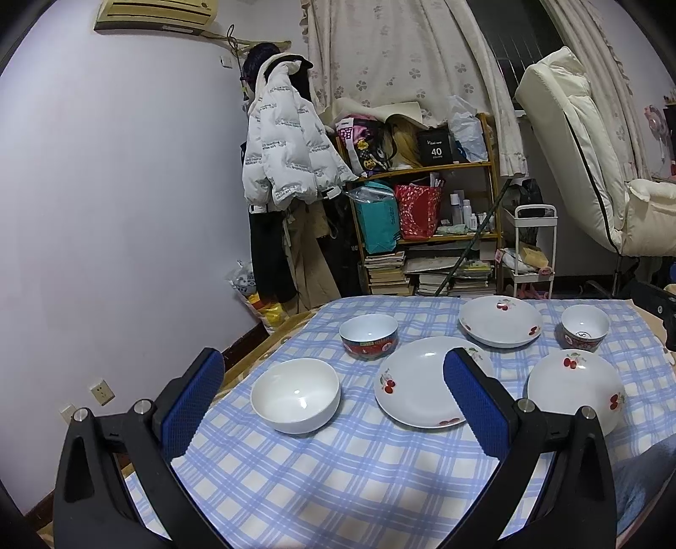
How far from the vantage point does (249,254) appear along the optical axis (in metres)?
1.35

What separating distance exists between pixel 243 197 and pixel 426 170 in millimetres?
949

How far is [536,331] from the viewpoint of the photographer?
0.38 meters

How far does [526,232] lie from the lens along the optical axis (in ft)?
3.15

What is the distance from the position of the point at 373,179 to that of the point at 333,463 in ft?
3.62

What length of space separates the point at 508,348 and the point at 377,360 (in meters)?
0.25

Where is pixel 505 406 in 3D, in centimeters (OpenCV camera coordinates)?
(5.4, 4.1, 6.1)

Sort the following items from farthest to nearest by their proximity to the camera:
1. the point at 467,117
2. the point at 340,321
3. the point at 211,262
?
the point at 211,262
the point at 467,117
the point at 340,321

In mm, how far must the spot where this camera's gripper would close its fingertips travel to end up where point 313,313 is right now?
605

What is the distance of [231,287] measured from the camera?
1.27 m

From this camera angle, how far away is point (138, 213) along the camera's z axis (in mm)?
842

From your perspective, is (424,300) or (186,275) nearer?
(424,300)

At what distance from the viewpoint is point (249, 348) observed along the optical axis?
4.393 feet

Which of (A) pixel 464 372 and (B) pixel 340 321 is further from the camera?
(B) pixel 340 321

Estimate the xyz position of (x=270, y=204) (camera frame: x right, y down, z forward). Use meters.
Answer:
(-0.271, -0.300, 1.048)

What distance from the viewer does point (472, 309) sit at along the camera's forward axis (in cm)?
50.0

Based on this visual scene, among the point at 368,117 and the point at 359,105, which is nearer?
the point at 368,117

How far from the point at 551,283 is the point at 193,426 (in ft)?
3.84

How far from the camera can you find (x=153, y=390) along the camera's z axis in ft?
2.81

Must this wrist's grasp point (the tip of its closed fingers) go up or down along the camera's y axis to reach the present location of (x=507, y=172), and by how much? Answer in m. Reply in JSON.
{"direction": "up", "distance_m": 0.434}

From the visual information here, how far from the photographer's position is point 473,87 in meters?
0.90

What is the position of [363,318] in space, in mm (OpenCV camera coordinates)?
(59, 87, 524)

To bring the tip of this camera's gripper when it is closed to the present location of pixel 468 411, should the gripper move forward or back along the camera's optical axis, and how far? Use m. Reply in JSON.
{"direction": "back", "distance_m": 0.051}

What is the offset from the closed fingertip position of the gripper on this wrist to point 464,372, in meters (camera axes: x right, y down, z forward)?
(0.050, 0.002, -0.044)

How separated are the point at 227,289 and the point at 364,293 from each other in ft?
2.32

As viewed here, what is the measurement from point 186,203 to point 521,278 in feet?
4.85

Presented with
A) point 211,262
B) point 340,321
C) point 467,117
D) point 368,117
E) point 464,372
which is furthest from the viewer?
point 211,262
